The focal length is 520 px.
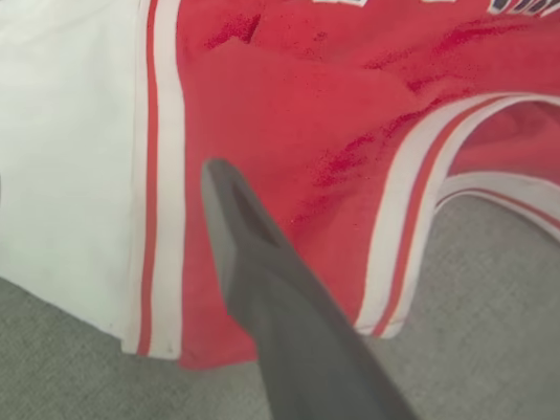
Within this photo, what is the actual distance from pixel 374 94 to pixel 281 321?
0.131m

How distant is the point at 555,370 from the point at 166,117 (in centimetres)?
17.1

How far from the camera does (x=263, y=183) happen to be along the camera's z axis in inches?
7.16

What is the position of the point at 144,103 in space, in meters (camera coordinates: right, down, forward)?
(-0.049, -0.039, 0.184)

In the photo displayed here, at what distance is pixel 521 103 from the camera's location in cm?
21.0

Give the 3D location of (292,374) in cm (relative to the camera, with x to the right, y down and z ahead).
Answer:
(0.1, 2.1, 7.1)

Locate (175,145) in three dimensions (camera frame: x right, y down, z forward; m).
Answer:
(-0.036, -0.022, 0.179)

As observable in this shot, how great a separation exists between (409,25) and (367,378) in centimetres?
17.4

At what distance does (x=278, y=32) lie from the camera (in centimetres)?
20.4

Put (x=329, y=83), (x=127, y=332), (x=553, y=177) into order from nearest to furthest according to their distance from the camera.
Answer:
(x=127, y=332)
(x=329, y=83)
(x=553, y=177)

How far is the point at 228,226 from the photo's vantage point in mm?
88

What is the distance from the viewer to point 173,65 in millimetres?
192

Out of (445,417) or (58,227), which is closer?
(58,227)

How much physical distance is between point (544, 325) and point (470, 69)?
10.1cm

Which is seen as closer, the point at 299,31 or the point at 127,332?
the point at 127,332

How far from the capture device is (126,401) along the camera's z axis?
0.166 meters

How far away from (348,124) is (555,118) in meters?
0.078

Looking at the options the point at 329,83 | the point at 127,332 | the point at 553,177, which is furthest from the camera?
the point at 553,177

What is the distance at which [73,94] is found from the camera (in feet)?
0.606

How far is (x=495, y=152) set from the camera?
0.209 metres

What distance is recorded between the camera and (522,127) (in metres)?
0.213

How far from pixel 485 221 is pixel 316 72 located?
3.87 inches

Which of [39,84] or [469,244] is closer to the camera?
[39,84]
